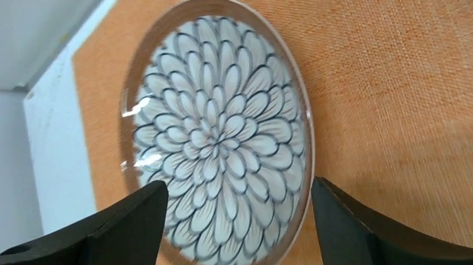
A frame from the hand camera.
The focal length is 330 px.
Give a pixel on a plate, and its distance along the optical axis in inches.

(217, 137), 10.2 inches

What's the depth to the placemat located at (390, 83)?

6.9 inches

